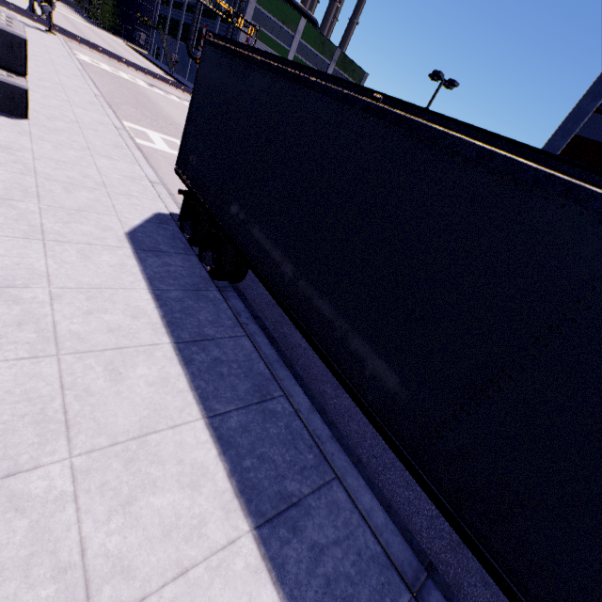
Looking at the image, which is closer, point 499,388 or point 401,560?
point 499,388

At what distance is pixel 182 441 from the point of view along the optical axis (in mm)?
3225

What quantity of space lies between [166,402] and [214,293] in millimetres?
2533

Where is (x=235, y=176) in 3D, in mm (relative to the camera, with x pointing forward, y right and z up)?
(5297, -1150, 2193)

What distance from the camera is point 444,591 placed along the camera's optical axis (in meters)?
3.37

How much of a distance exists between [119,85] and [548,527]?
29.0m

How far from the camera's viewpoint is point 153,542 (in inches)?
97.7

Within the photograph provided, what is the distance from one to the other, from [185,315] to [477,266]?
407 cm

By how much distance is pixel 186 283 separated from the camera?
5512 millimetres

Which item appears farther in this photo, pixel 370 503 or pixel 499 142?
pixel 370 503

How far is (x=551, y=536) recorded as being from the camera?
222cm

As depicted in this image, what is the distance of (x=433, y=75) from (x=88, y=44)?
32.7 meters

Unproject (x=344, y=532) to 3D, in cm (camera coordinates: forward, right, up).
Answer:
(321, 47, -247)

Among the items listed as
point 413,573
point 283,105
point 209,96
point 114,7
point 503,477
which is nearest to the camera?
point 503,477

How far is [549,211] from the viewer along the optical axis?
7.22 ft

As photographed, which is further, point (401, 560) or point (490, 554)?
point (401, 560)

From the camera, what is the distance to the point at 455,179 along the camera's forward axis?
266 centimetres

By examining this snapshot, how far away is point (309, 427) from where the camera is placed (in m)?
4.09

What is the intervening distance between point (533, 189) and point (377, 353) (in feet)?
6.41

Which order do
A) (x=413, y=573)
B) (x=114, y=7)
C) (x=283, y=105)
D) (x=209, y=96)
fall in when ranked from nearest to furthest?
(x=413, y=573) < (x=283, y=105) < (x=209, y=96) < (x=114, y=7)

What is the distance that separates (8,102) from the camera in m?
7.92

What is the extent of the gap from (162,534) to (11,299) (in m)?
3.31

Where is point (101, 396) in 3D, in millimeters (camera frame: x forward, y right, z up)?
(3232, -2147, -1025)
